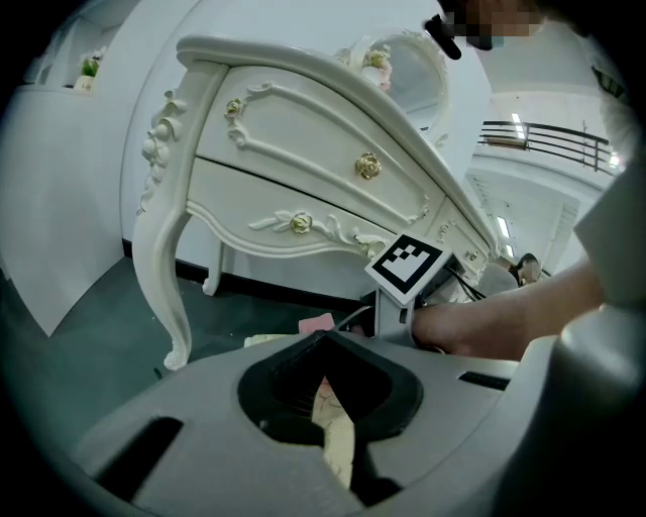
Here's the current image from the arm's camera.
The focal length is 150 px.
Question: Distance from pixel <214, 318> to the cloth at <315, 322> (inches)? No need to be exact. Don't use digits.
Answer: Twenty-three inches.

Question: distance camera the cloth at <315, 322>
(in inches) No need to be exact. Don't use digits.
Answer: Nine inches.

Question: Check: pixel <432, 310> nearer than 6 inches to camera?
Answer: Yep.

